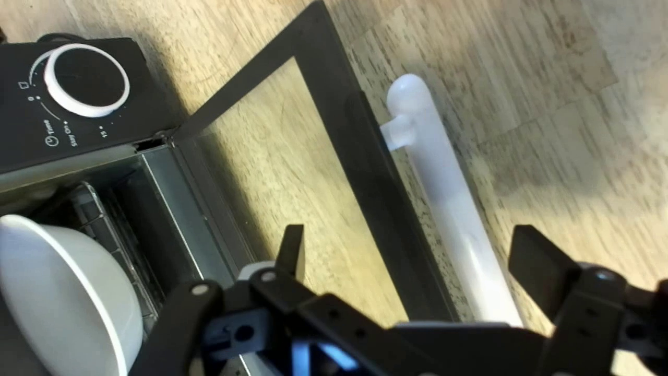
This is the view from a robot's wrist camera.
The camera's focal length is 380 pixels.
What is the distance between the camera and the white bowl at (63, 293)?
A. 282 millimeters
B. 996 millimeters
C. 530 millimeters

A

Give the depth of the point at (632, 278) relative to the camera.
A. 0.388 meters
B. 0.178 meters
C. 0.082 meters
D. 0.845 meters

B

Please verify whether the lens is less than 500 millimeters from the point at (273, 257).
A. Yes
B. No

A

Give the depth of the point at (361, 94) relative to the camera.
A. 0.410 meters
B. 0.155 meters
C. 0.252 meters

B

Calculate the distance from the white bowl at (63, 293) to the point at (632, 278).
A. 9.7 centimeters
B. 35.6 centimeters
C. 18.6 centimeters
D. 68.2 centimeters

B

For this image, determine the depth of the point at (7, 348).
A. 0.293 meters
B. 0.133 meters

A

